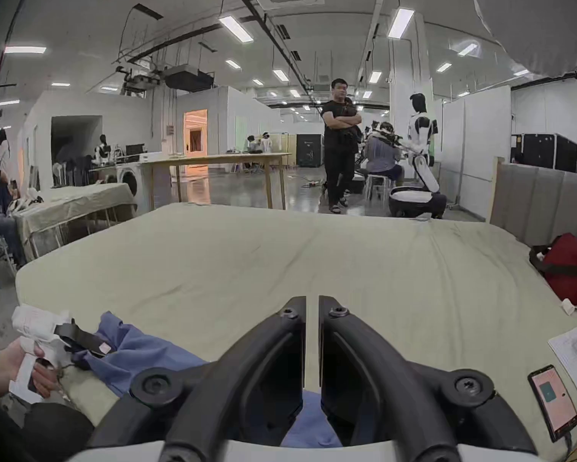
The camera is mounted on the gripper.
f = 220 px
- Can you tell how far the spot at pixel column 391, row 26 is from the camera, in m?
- approximately 2.5 m
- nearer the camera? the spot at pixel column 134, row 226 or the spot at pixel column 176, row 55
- the spot at pixel column 134, row 226
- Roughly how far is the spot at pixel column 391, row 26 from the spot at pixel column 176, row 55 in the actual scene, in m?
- approximately 7.0 m
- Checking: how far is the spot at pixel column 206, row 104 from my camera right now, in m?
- approximately 6.3 m
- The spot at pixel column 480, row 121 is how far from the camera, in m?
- approximately 1.9 m
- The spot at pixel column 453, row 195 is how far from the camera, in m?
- approximately 2.8 m
